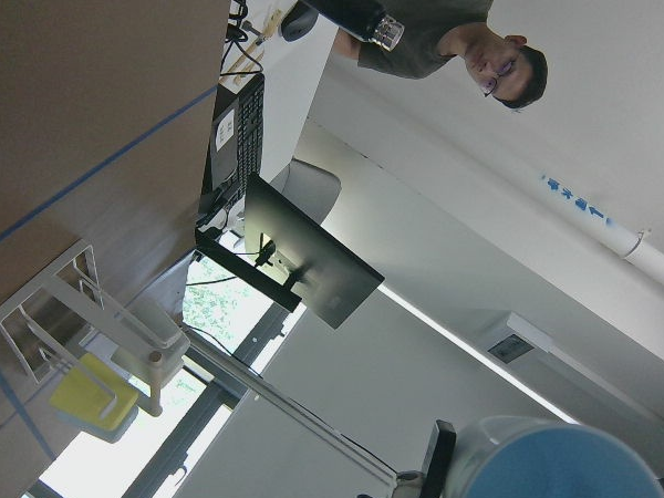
Query: The point at 304,413 or the point at 655,370: which one is nearer the camera?
Result: the point at 304,413
Query: The point at 388,153 or the point at 301,214: which one is nearer the camera?
Result: the point at 301,214
Query: The point at 19,416 or the point at 477,163: which one is nearer the camera?
Result: the point at 19,416
Query: Checking: how far is the point at 552,259 from my camera right now? Round it.
Result: 2.3 m
Query: Determine the distance from the point at 477,163 to the point at 655,370. Round it.
Result: 1.2 m
